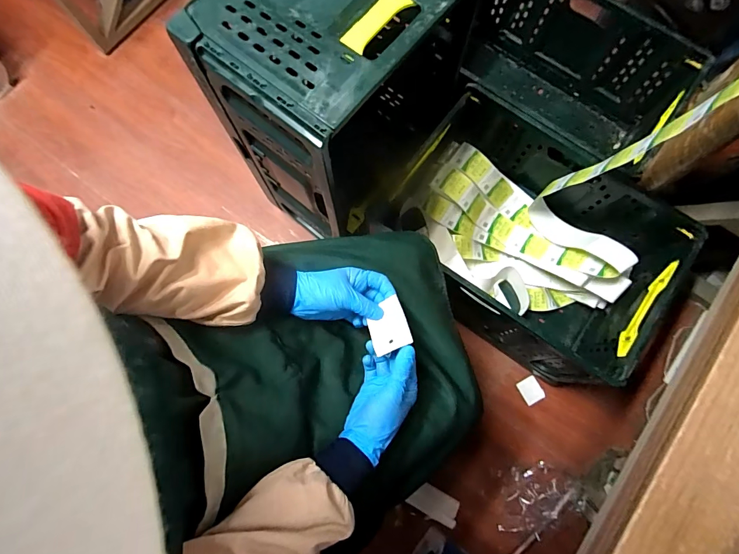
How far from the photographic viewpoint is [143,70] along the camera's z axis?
46.87 inches

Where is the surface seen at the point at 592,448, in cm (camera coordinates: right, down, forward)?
(53.1, 40.8, 92.1)

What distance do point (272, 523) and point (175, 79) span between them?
1.287 metres

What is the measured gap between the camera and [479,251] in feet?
3.366

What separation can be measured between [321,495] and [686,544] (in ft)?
0.955

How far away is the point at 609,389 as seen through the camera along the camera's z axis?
3.104 ft

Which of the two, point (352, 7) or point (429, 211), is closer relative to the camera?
point (352, 7)

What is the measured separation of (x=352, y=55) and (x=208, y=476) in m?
0.540

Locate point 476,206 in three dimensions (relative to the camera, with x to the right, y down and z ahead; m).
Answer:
(0.270, -0.179, 0.980)

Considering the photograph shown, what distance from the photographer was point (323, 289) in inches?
18.60

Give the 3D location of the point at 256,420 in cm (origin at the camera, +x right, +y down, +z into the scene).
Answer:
(-11.6, 14.8, 39.7)

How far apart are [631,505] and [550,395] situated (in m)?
0.756

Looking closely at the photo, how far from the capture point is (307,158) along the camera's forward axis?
0.621 metres

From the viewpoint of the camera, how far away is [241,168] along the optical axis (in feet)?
3.694

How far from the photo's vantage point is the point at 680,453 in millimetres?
282

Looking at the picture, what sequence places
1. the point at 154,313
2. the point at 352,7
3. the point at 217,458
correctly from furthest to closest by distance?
the point at 352,7 → the point at 154,313 → the point at 217,458

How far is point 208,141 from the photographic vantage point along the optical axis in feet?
3.791

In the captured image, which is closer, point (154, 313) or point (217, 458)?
point (217, 458)

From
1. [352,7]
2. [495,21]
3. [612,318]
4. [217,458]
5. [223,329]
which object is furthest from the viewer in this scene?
[495,21]

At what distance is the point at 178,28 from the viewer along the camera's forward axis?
1.749 ft

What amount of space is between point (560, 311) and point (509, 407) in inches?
11.30

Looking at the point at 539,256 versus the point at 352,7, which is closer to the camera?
the point at 352,7

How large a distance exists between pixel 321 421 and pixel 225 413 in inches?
5.20
